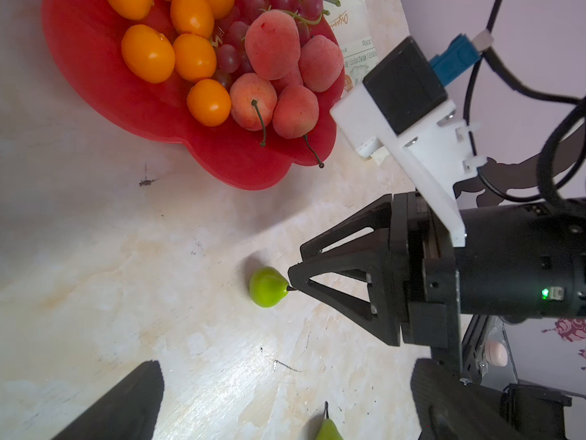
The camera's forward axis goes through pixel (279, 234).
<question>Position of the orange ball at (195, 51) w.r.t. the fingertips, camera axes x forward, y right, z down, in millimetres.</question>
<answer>(102, -65, -171)</answer>
